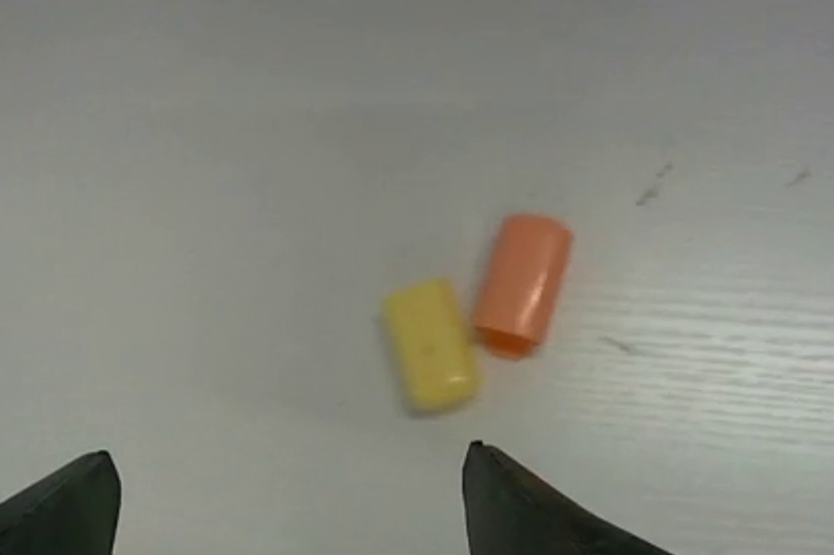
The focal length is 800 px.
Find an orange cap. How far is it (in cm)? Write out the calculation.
Location: (530, 253)
Edges: (502, 353), (540, 217)
Span in pixels = √((540 - 502)² + (353 - 217)²) = 141 px
True span ≈ 4.5 cm
Distance from the camera = focal length · true span / span in pixels = 800 · 4.5 / 141 = 25.5 cm
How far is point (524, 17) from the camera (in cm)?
28.7
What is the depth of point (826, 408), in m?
0.233
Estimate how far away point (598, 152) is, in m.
0.269
